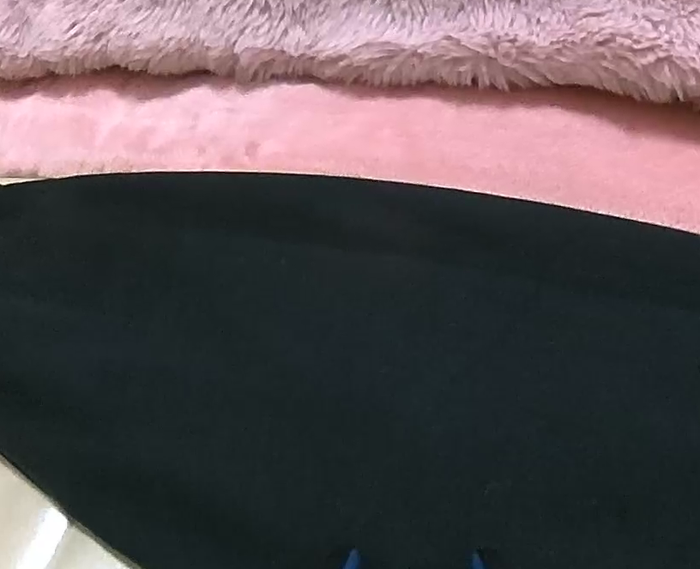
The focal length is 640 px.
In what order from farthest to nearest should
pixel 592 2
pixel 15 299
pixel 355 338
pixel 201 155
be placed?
pixel 201 155, pixel 592 2, pixel 15 299, pixel 355 338

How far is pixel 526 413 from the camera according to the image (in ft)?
0.56

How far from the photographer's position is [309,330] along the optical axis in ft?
0.69

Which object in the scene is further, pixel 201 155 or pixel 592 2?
pixel 201 155

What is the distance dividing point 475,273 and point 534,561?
10.7cm

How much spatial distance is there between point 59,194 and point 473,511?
0.26 meters

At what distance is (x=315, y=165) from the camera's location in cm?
33.9

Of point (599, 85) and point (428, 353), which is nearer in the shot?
point (428, 353)

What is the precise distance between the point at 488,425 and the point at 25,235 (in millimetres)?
240

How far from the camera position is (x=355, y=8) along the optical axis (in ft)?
1.13

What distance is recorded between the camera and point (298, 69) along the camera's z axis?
369 millimetres

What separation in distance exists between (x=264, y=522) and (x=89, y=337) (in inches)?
4.31

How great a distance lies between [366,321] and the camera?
20.8cm

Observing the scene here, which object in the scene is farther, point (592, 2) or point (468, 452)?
point (592, 2)

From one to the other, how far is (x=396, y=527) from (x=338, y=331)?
0.07 meters

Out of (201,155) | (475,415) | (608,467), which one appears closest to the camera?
(608,467)

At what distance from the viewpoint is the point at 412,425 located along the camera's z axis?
0.18 meters

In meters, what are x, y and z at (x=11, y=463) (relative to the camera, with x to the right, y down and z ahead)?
(-0.132, 0.062, 0.218)

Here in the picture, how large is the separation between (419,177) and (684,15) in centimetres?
16.1

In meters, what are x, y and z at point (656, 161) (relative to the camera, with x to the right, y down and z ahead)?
(0.145, -0.065, 0.285)

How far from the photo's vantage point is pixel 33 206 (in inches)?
12.11

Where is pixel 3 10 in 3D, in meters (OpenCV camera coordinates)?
(-0.278, -0.231, 0.430)

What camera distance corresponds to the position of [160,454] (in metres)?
0.19
